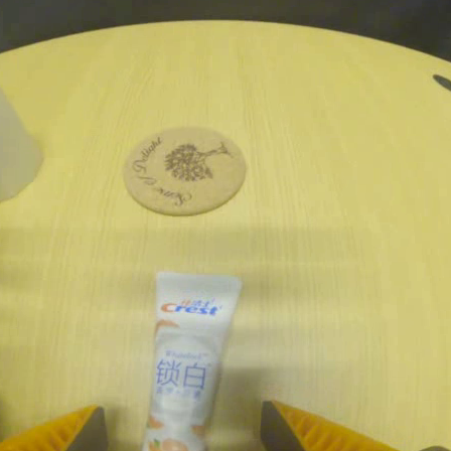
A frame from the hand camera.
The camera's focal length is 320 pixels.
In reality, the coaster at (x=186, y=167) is 0.089 metres wide.
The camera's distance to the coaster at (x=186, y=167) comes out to 0.227 metres.
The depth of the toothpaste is 0.176 metres.
